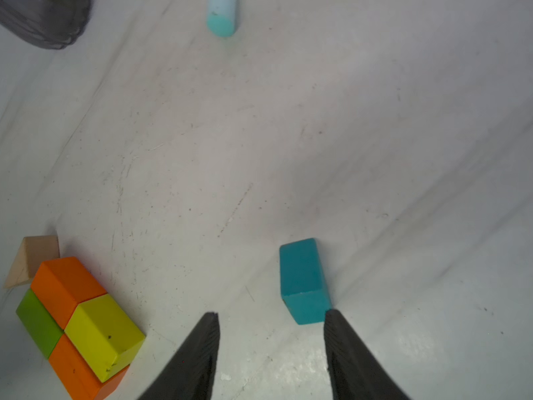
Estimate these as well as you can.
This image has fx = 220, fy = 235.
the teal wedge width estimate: 32mm.
